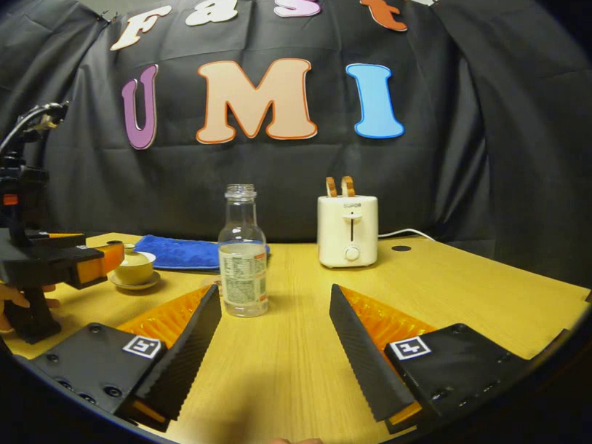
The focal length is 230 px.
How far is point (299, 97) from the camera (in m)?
0.641
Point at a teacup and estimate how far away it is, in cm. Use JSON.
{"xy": [134, 268], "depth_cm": 29.1}
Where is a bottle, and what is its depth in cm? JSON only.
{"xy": [243, 255], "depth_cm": 25.7}
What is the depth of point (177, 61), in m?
0.684
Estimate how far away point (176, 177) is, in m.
0.700
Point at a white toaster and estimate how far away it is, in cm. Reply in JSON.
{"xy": [348, 230], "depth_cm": 42.8}
